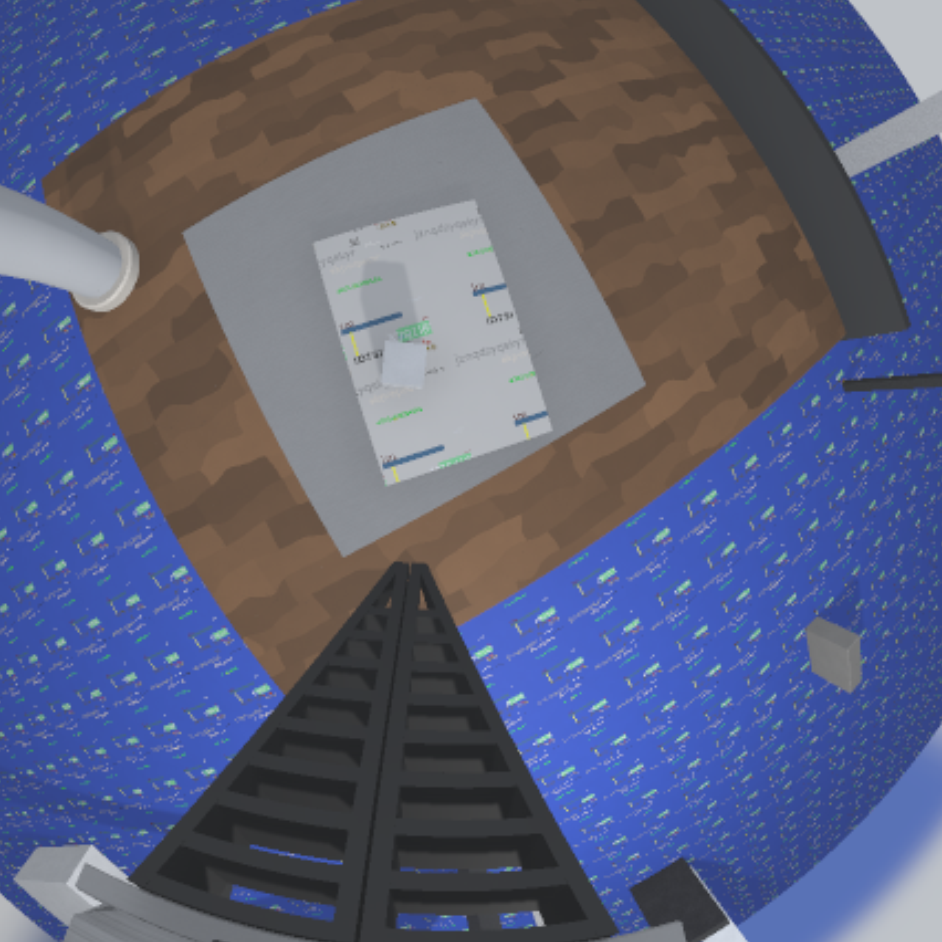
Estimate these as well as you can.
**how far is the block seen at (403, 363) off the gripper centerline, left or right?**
left: 2.7 centimetres

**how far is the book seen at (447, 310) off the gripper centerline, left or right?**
right: 1.0 centimetres

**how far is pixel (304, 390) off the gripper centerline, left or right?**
left: 12.8 centimetres

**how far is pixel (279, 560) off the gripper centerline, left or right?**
left: 15.7 centimetres

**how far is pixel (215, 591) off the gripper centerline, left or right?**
left: 23.2 centimetres

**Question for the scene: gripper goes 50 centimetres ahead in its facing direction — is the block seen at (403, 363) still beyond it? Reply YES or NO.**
NO

